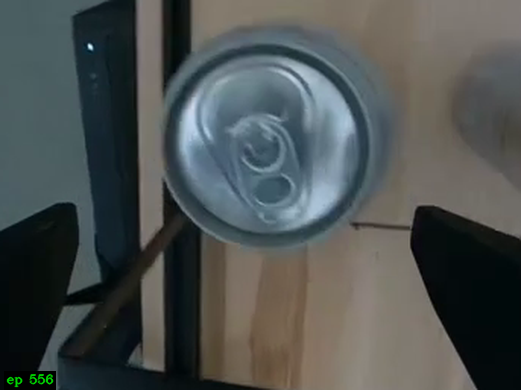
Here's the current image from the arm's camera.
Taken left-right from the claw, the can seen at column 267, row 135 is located 0.2 inches right.
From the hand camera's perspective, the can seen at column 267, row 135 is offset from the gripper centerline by 0.6 inches up.
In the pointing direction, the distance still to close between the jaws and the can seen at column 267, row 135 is 0.8 inches.
